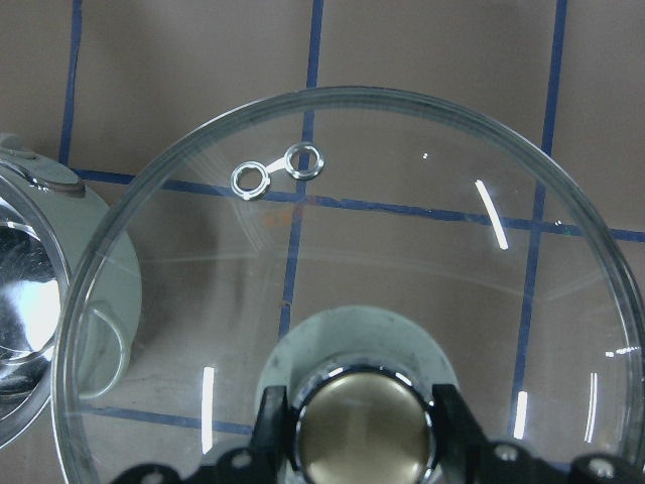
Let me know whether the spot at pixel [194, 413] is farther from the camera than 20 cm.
Yes.
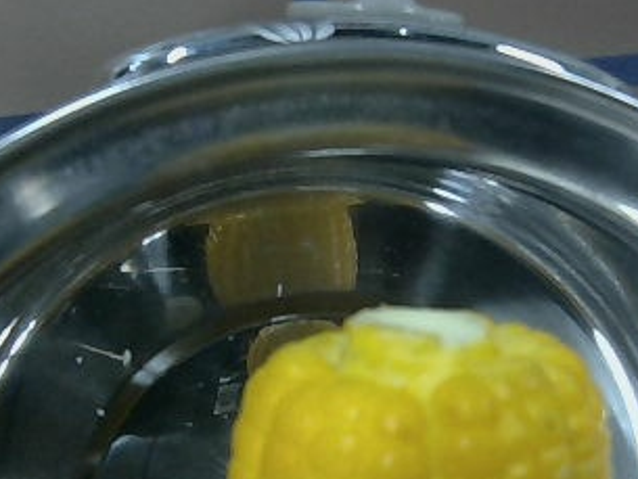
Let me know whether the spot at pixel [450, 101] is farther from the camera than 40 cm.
No.
